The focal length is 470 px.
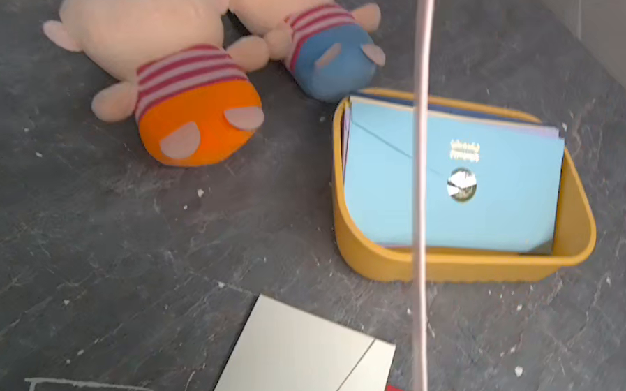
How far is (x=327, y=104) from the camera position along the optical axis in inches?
19.47

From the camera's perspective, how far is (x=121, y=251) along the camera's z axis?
0.385 meters

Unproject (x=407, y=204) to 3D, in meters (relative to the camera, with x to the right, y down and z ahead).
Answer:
(0.083, 0.006, 0.396)

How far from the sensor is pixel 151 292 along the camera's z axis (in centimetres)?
37.2

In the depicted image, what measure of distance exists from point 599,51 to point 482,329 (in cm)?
57.3

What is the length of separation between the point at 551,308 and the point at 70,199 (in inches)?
16.17

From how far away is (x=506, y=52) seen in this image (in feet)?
2.015

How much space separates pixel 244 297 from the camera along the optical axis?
37.9cm

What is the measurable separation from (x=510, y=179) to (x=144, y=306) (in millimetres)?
315

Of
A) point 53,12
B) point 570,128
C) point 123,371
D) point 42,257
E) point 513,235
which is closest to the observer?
point 123,371

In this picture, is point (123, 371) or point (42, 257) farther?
point (42, 257)

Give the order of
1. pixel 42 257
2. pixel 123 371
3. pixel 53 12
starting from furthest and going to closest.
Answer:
1. pixel 53 12
2. pixel 42 257
3. pixel 123 371

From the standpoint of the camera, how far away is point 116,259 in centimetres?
38.1

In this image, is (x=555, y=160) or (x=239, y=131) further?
(x=555, y=160)

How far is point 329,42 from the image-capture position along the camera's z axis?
17.33 inches

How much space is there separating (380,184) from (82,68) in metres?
0.278

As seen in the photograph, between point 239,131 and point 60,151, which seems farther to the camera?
point 60,151

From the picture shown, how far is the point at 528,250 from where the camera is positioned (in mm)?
419

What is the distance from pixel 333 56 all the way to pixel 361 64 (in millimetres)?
32

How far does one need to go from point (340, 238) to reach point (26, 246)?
0.212 metres

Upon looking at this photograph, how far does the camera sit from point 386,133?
40.0 centimetres

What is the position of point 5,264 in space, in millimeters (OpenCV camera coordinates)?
(-194, 42, 370)

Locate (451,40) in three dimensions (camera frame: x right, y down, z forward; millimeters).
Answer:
(187, -195, 600)
